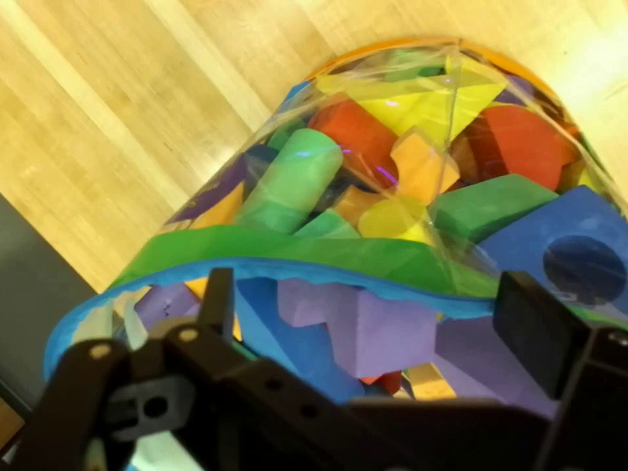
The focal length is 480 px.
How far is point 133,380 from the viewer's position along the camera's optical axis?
104 millimetres

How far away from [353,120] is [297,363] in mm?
152

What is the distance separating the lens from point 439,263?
0.641ft

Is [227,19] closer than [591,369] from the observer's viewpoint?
No

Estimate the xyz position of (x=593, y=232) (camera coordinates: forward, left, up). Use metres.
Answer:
(0.261, -0.144, 0.002)

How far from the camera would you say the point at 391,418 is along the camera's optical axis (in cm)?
9.1

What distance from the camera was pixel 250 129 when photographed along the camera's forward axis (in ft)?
1.50

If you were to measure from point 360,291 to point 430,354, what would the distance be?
0.04m

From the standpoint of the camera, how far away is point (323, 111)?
296mm

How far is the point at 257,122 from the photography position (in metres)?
0.45

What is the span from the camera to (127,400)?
0.10 metres

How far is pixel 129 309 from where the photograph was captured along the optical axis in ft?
0.98

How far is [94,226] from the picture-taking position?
545 millimetres

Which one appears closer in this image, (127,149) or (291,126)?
(291,126)

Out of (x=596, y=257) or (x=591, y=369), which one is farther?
(x=596, y=257)

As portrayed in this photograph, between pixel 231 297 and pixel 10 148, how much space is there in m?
0.52

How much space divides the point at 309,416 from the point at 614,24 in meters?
0.40

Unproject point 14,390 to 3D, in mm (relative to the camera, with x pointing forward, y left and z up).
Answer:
(2350, 1530, -796)

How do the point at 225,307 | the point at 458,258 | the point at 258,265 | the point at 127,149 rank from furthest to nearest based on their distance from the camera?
1. the point at 127,149
2. the point at 458,258
3. the point at 258,265
4. the point at 225,307

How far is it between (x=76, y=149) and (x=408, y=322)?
449 millimetres

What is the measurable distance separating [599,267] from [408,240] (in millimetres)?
113

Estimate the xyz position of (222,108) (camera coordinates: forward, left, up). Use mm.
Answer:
(451, 87, 121)

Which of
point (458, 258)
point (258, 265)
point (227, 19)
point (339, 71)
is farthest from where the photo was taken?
point (227, 19)
